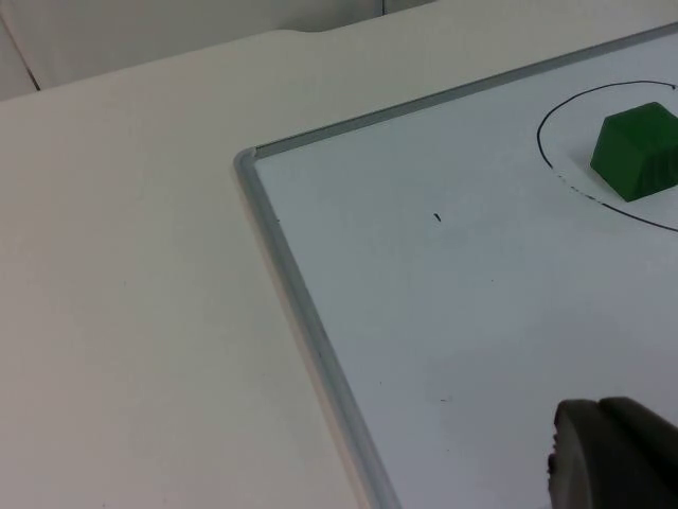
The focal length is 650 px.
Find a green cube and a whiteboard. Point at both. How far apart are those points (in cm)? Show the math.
Green cube: pixel (637, 148), depth ~ 48.4 cm
Whiteboard: pixel (477, 285), depth ~ 47.6 cm
Offset across the image ~ 15.6 cm
Depth offset = 48.4 - 47.6 = 0.8 cm
Total distance = sqrt(offset across the image**2 + depth offset**2) = sqrt(15.6**2 + 0.8**2) = 15.6 cm
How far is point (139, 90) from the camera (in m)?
0.683
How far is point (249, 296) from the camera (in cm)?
48.8
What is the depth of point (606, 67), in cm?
63.9
